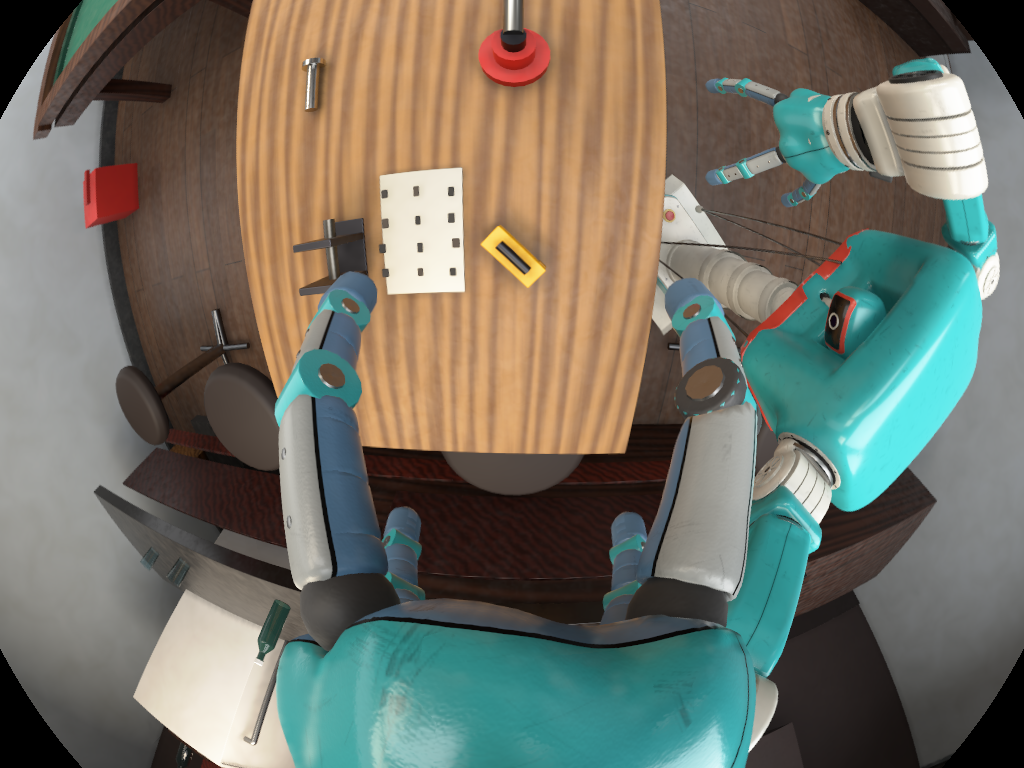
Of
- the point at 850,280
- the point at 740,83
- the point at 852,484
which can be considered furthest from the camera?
the point at 850,280

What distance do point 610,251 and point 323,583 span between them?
582 mm

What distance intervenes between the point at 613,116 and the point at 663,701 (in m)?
0.622

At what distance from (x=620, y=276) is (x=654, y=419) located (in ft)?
4.224

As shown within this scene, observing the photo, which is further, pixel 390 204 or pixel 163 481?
pixel 163 481

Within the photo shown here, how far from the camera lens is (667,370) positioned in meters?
1.528

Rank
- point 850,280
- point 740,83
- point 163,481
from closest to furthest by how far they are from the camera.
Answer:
point 740,83 < point 850,280 < point 163,481

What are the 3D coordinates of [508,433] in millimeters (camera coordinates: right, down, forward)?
(-7, 101, 707)

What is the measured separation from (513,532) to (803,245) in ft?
6.053

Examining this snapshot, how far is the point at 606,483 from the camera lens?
1.308 metres

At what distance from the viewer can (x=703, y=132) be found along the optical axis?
1007mm

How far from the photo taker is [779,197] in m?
1.091

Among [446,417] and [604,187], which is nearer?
[604,187]

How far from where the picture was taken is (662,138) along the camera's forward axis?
1.411 ft

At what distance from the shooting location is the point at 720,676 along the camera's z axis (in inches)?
0.92

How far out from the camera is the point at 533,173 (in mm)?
474

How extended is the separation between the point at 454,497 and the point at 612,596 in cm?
120.7

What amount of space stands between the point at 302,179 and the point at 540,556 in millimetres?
1156

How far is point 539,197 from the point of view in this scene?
19.41 inches

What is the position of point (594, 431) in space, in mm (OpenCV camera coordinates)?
(171, 98, 700)

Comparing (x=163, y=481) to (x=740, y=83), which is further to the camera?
(x=163, y=481)

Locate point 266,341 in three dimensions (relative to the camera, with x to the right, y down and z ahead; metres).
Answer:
(-0.531, -0.092, 0.618)

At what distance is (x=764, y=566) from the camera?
0.756 ft
